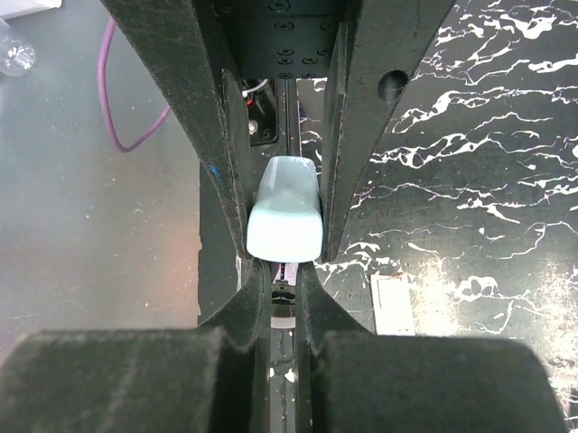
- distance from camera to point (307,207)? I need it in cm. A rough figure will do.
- 13 cm
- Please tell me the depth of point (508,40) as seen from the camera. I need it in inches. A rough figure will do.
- 17 in
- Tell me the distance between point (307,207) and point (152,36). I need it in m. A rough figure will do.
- 0.07 m
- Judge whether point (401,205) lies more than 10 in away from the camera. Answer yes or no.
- yes
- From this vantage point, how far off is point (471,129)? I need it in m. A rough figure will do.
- 0.41 m
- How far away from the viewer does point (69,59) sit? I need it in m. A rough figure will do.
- 0.56 m
